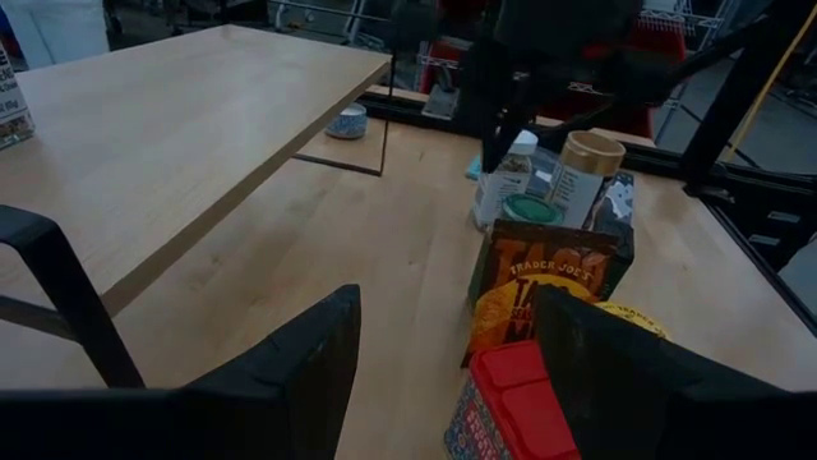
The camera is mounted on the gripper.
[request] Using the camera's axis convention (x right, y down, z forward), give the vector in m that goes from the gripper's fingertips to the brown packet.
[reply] (0.066, -0.006, 0.149)
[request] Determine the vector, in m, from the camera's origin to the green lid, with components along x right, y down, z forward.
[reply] (0.083, -0.018, 0.298)
